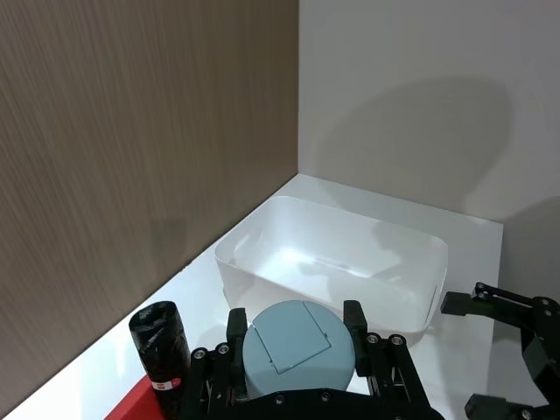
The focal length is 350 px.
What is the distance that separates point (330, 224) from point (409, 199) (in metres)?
0.321

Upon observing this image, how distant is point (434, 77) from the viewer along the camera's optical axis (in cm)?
67.3

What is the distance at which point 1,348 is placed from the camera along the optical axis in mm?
394

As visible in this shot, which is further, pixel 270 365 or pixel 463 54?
pixel 463 54

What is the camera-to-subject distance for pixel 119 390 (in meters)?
0.447

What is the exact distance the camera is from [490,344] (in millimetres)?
494

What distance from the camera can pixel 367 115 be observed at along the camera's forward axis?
0.780m

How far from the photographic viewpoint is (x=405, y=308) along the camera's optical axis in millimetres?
549

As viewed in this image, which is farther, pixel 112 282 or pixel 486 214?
pixel 486 214

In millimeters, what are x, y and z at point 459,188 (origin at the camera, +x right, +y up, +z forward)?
(388, 35, 748)

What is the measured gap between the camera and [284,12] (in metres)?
0.699

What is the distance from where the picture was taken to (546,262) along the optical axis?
2.384 feet

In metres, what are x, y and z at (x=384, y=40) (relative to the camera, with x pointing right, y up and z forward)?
(0.206, 0.329, 0.687)

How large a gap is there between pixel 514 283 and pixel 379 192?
0.366m

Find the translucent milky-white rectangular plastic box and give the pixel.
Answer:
(253, 276)

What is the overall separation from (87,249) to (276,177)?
48.7 centimetres

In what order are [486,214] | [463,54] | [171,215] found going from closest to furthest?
[171,215] → [463,54] → [486,214]

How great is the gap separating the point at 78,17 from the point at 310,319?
0.402m
